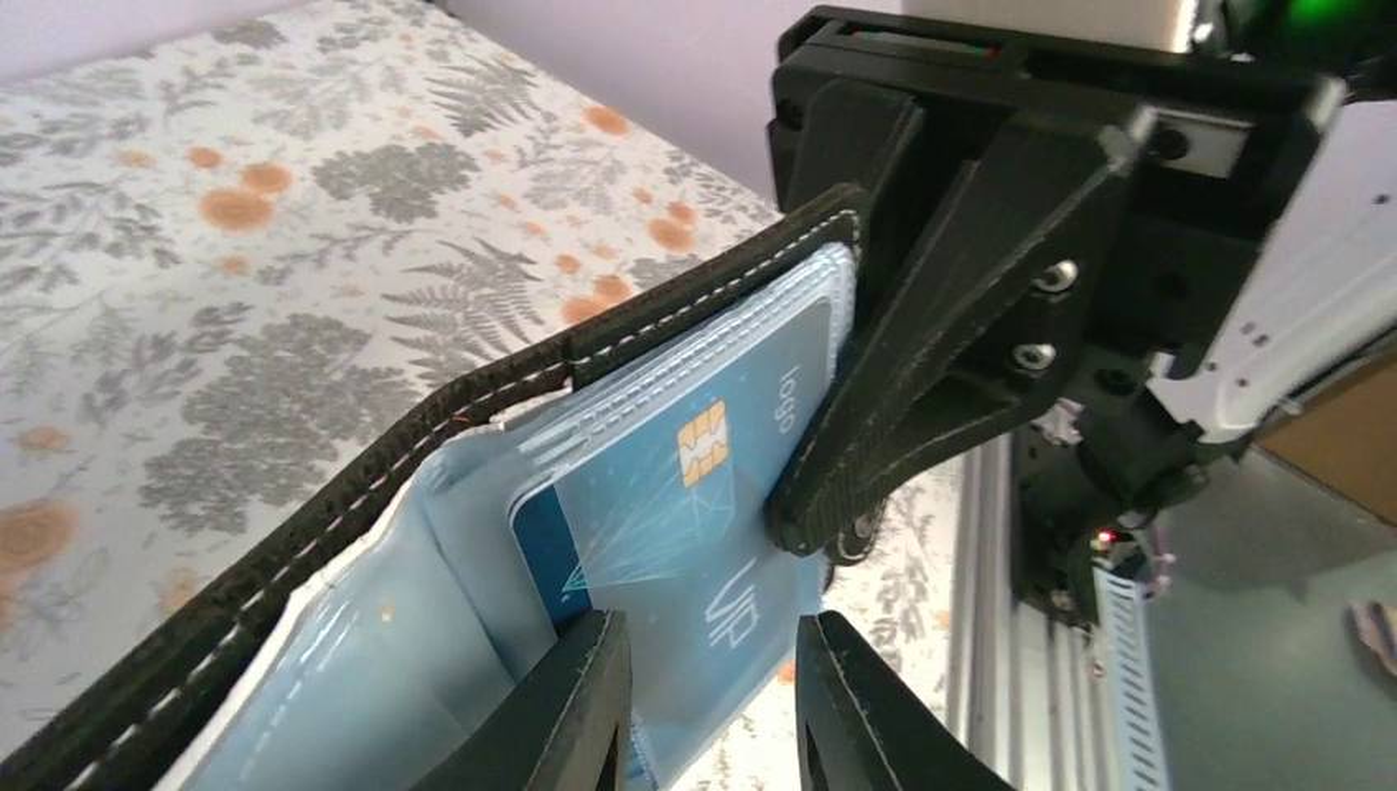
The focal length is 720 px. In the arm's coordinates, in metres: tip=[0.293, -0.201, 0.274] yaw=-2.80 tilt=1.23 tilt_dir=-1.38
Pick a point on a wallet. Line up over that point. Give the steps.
Wallet: at (124, 732)
Going straight down, the gripper lands at: (658, 712)
Gap right in the image ≈ -0.055 m
Gap up in the image ≈ -0.022 m
Image right, in the arm's axes = (cos(yaw), sin(yaw)) = (cos(-2.80), sin(-2.80)) = (-0.942, -0.335)
Image up, in the arm's axes = (-sin(yaw), cos(yaw)) = (0.335, -0.942)
Move = gap right · image right + gap up · image up = -0.055 · (-0.942, -0.335) + (-0.022) · (0.335, -0.942) = (0.044, 0.039) m
Target = tip + move = (0.293, -0.201) + (0.044, 0.039) = (0.337, -0.162) m
Distance to move = √(0.044² + 0.039²) = 0.059 m
Lined up before moving (within 0.02 m)? 0.059 ≥ 0.02, so no
